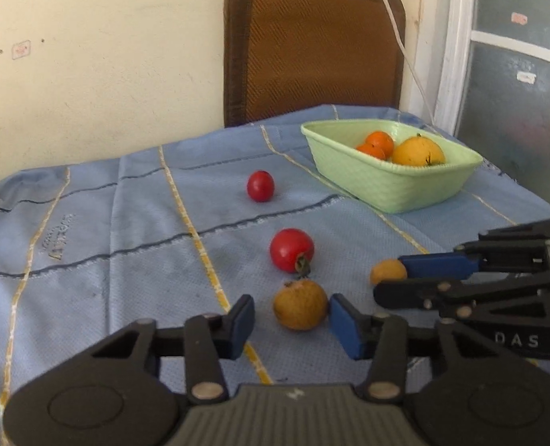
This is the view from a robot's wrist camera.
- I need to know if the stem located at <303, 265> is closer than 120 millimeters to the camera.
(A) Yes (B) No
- B
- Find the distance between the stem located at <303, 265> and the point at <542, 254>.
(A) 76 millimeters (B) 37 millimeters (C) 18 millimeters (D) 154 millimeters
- D
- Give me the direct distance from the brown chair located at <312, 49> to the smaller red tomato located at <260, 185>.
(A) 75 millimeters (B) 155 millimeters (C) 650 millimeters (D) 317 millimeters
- D
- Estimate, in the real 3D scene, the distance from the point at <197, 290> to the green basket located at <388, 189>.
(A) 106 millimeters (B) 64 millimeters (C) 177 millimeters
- C
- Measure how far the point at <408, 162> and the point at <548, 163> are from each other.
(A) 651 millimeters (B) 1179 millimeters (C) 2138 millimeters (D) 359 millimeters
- D
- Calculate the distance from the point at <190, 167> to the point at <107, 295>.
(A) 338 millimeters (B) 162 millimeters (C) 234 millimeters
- C
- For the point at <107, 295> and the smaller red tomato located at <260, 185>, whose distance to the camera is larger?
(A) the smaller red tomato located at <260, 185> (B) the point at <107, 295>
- A
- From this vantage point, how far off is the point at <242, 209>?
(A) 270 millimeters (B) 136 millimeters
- A
